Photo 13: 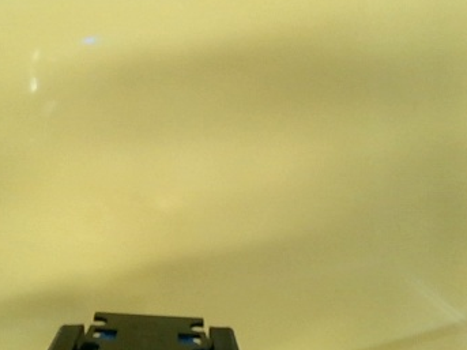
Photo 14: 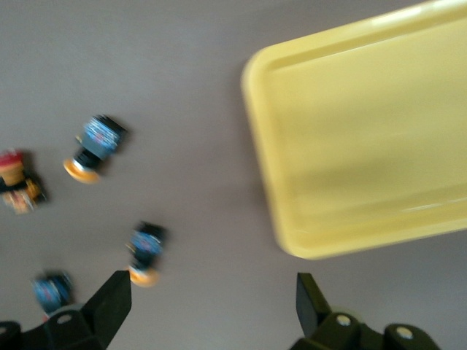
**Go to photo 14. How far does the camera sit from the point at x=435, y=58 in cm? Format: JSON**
{"answer_cm": 31.1}

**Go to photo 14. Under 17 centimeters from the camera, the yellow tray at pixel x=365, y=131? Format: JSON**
{"answer": false}

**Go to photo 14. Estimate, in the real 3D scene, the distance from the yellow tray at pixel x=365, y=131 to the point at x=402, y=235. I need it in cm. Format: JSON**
{"answer_cm": 14.0}

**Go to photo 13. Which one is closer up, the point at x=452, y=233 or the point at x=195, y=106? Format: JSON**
{"answer": "point at x=195, y=106"}

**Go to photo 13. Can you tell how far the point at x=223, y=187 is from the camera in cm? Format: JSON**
{"answer_cm": 20.1}

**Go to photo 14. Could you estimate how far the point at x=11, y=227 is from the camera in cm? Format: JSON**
{"answer_cm": 39.8}

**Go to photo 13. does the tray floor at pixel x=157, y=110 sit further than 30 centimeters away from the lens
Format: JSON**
{"answer": false}

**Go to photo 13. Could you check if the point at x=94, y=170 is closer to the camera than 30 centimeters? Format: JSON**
{"answer": true}

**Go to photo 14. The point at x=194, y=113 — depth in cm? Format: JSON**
{"answer_cm": 34.0}

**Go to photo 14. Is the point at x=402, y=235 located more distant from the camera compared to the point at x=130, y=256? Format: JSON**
{"answer": false}

